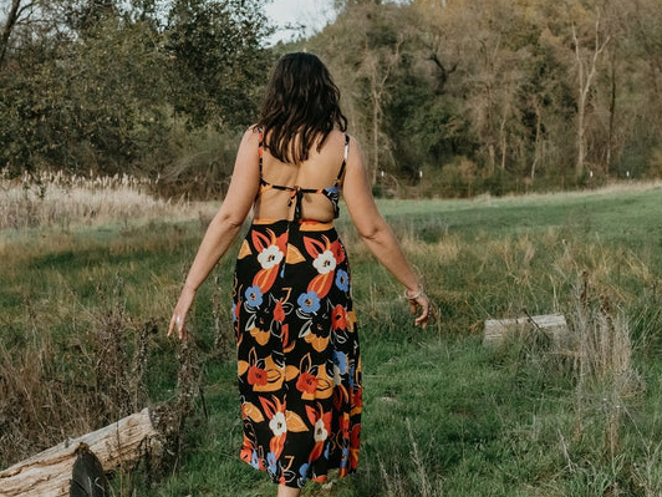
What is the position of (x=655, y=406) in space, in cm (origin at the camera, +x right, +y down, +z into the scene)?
(234, 114, 640)

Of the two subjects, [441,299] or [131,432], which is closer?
[131,432]

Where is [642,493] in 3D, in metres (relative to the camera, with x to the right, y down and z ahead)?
(1.78, 1.40, 5.07)

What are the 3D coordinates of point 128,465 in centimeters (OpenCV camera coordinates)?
(-125, 134, 551)

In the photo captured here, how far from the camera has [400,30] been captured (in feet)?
155

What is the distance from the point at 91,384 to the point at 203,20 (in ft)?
29.1

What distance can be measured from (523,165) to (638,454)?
143 feet

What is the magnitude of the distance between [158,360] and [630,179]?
3945 cm

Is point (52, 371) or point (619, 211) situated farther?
point (619, 211)

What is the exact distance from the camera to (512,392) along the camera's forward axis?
275 inches

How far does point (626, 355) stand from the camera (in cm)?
683

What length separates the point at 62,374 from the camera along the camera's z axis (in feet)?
24.2

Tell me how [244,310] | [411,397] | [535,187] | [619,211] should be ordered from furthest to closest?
[535,187]
[619,211]
[411,397]
[244,310]

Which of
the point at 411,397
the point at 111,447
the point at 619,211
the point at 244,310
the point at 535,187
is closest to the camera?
the point at 244,310

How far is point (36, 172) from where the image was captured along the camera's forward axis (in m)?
12.9

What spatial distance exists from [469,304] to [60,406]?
4710mm

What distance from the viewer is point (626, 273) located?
407 inches

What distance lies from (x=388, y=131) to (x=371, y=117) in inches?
69.0

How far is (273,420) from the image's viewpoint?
459 centimetres

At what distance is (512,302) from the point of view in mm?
9486

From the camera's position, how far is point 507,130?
4814 cm

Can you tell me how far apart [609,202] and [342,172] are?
62.6ft

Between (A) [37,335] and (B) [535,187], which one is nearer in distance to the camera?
(A) [37,335]
